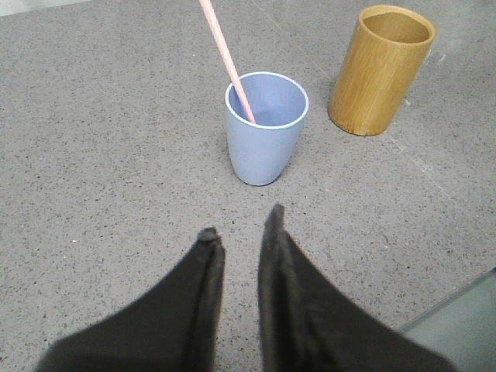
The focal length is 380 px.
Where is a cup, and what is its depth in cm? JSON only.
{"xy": [260, 146], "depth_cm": 35.3}
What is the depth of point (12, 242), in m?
0.362
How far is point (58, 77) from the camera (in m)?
0.513
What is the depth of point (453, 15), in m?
0.697
